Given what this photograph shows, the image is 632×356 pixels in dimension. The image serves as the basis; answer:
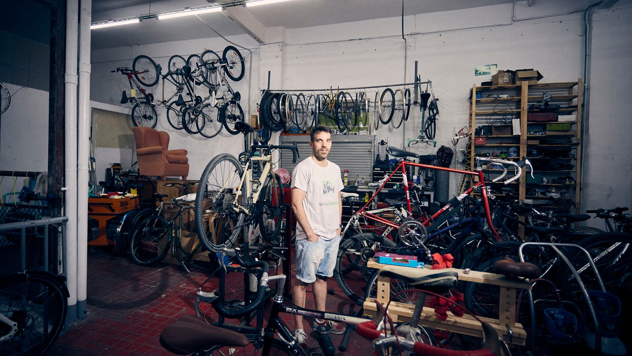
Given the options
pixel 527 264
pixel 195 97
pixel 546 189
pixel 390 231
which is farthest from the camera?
pixel 195 97

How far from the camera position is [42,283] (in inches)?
84.7

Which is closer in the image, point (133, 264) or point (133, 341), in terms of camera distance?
point (133, 341)

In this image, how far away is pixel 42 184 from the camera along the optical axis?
8.67 feet

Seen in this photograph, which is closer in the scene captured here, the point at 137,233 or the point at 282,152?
the point at 137,233

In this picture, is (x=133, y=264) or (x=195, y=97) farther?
(x=195, y=97)

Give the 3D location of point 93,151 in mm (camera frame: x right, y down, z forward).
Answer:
(-5118, -616, 6648)

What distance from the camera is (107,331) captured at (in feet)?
8.18

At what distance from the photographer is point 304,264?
7.46ft

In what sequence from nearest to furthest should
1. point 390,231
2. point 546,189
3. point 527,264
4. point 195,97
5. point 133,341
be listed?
1. point 527,264
2. point 133,341
3. point 390,231
4. point 546,189
5. point 195,97

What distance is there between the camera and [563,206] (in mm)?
4730

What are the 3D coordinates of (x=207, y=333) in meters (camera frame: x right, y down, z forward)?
(-0.43, 0.61, 1.14)

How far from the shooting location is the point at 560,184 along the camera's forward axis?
15.7 ft

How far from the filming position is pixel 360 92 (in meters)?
6.07

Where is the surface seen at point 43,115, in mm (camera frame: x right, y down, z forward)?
(-5200, -1188, 5516)

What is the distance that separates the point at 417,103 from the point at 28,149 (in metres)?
7.45

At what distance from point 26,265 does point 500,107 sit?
7.16 m

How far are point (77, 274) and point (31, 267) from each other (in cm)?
62

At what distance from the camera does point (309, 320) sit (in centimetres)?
276

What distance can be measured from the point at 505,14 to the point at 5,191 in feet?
31.0

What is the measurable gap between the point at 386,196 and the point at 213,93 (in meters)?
4.77

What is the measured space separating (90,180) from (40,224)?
15.0 ft

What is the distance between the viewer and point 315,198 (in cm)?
236
